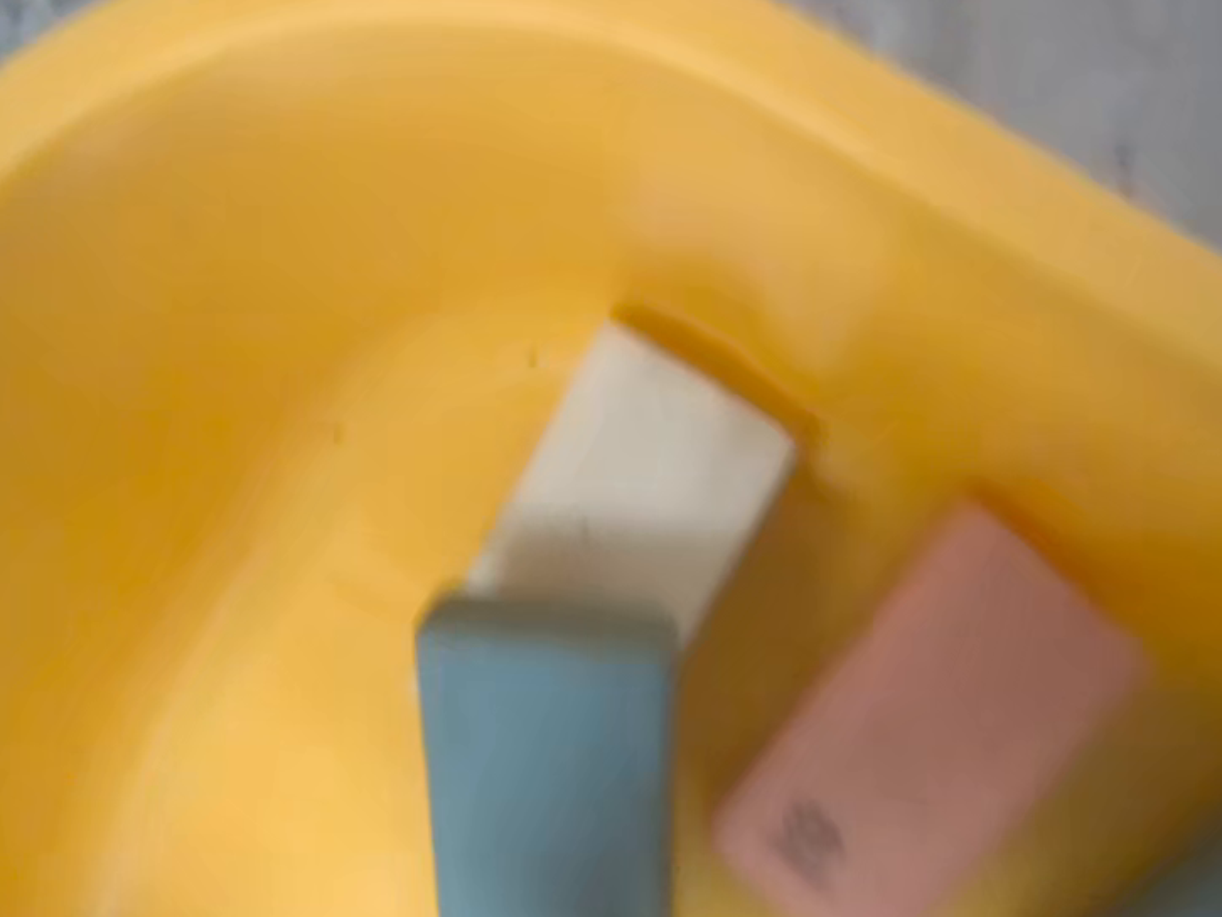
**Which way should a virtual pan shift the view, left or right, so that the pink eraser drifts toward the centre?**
right

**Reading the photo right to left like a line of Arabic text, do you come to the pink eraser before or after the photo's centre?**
before

